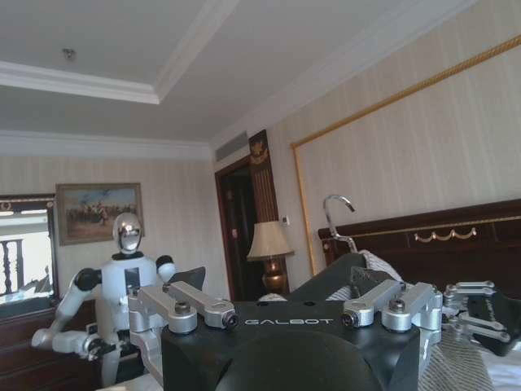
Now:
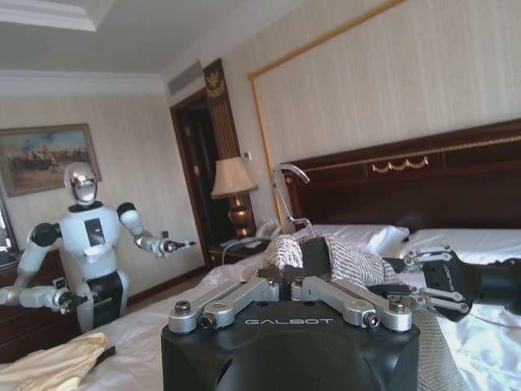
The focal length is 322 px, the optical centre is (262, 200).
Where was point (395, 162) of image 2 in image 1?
[439, 232]
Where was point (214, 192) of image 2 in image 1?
[250, 254]
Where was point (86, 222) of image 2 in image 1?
[126, 271]
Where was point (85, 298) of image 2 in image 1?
[114, 346]
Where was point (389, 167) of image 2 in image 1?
[433, 237]
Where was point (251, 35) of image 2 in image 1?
[295, 110]
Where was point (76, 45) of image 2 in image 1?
[141, 115]
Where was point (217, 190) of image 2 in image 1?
[253, 252]
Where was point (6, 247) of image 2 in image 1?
[49, 293]
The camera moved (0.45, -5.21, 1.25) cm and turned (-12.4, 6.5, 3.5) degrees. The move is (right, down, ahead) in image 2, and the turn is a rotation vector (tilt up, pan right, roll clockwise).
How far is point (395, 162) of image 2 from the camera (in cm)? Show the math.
Match in image 1: (439, 232)
Lens distortion: small
With the camera's turn undone = (439, 232) rotated by (12.4, -6.5, -3.5) degrees = (394, 153)
Parallax in y = 153 − 162 = -9 px, too small to triangulate
Depth ≈ 196.9 cm
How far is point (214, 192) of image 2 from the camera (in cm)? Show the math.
Match in image 1: (250, 254)
Lens distortion: small
With the camera's turn undone = (250, 254) rotated by (12.4, -6.5, -3.5) degrees = (215, 186)
Parallax in y = 186 − 192 = -6 px, too small to triangulate
Depth ≈ 287.9 cm
